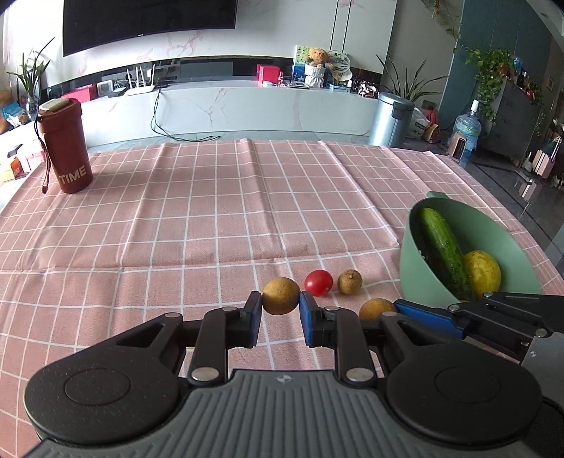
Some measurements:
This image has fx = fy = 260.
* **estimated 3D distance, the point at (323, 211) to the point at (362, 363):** 1.0 ft
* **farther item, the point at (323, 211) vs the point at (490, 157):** The point at (490, 157)
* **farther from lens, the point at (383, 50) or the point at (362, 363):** The point at (383, 50)
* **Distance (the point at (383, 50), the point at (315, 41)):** 1.9 ft
